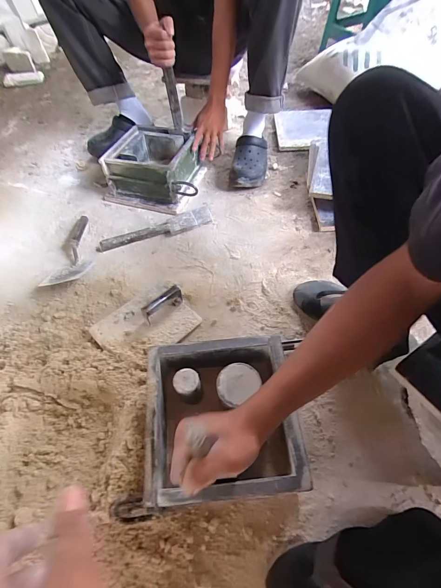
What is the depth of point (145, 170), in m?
0.90
